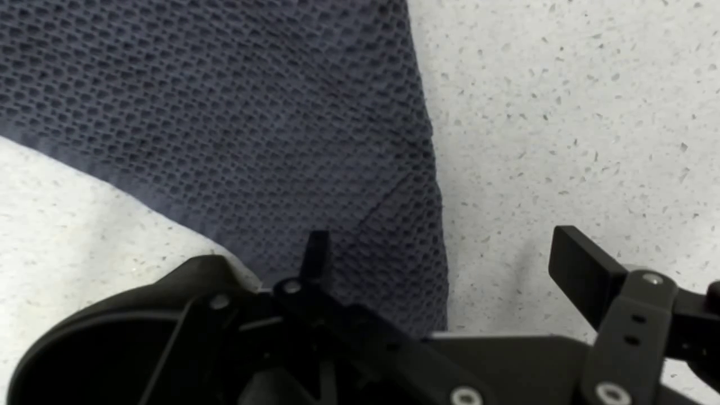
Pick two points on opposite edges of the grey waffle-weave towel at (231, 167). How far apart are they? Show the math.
True size ≈ 14.9 cm
Edge pixels: (75, 167), (434, 167)
Apparent size = 434 - 75 = 359 px
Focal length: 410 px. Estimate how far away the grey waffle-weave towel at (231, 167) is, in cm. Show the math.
Distance from the camera = focal length × true size / apparent size = 410 × 14.9 / 359 = 17.0 cm
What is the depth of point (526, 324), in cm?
21.0
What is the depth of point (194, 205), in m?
0.17
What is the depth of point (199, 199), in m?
0.17
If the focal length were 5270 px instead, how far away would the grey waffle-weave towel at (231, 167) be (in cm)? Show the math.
Distance from the camera = focal length × true size / apparent size = 5270 × 14.9 / 359 = 218.7 cm
